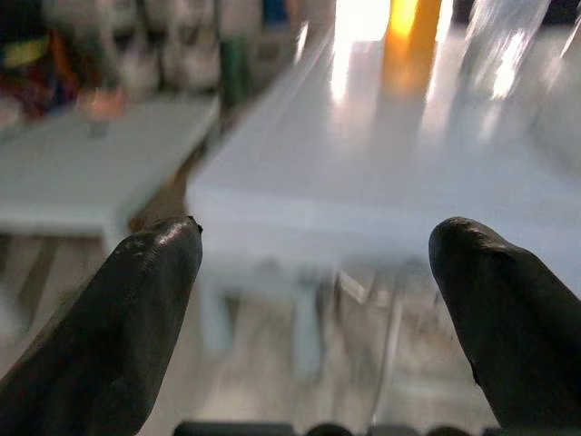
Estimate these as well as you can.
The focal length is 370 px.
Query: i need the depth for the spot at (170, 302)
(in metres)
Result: about 0.079 m
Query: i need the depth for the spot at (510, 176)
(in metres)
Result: about 0.238 m
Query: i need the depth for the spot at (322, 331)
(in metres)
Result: about 1.023 m
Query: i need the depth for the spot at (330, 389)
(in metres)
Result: about 0.889 m
